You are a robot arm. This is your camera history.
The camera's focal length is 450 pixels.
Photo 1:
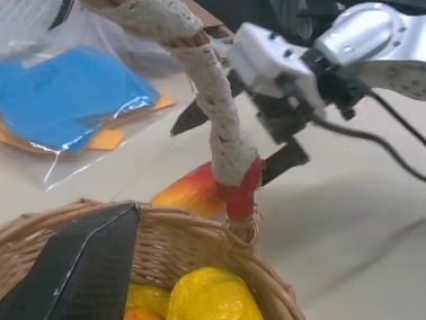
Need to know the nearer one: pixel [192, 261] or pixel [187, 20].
pixel [187, 20]
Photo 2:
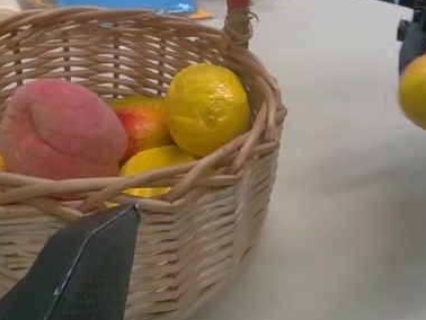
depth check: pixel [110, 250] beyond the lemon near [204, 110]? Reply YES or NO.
NO
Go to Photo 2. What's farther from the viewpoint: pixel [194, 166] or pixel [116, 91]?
pixel [116, 91]
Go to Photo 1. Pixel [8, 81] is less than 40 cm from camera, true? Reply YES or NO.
NO
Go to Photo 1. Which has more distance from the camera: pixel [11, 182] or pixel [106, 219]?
pixel [11, 182]
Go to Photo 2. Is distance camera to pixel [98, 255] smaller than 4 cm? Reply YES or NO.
NO
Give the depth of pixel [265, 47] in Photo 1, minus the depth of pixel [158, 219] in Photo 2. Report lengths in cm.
10.8 cm
